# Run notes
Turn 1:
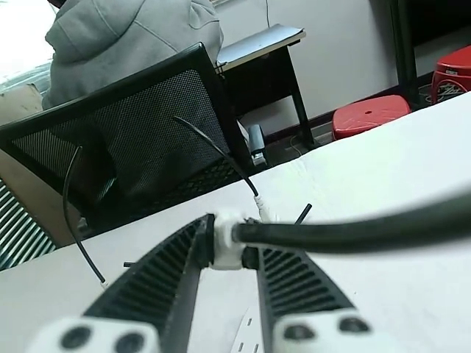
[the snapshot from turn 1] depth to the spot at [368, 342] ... 7 cm
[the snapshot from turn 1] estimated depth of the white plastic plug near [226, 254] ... 12 cm
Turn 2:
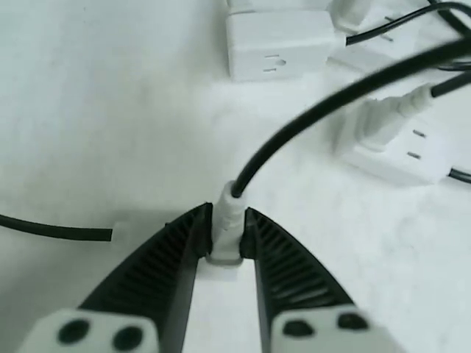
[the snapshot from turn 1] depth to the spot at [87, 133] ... 63 cm
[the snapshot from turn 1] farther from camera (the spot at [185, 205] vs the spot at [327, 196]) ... The spot at [185, 205]
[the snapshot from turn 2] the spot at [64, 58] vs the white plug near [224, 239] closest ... The white plug near [224, 239]
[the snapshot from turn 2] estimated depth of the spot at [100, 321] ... 7 cm
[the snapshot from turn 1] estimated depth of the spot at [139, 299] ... 9 cm
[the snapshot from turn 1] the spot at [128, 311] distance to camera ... 8 cm
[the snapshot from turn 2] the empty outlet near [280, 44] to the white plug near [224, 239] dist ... 9 cm
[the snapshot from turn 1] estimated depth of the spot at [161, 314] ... 8 cm
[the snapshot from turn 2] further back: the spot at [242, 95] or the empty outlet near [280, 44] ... The spot at [242, 95]
